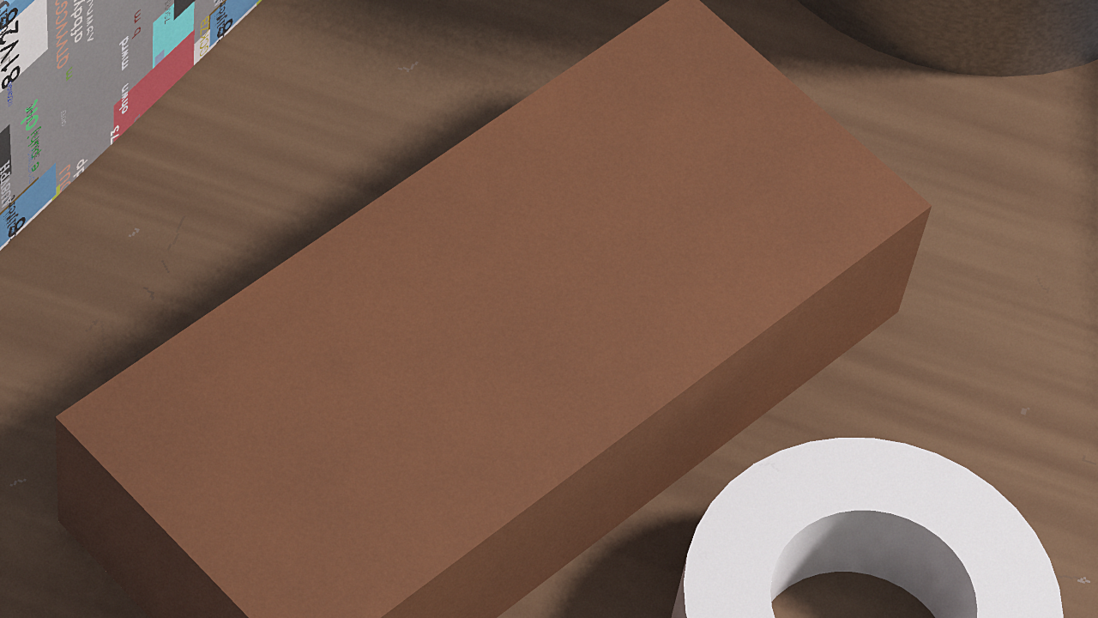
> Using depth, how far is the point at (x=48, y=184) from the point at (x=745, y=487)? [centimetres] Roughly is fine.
13 cm
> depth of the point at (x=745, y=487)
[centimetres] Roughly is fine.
56 cm
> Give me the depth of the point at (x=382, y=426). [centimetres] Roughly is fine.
55 cm
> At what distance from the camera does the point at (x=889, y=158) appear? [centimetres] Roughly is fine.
62 cm
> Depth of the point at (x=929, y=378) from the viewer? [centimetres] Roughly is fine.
60 cm
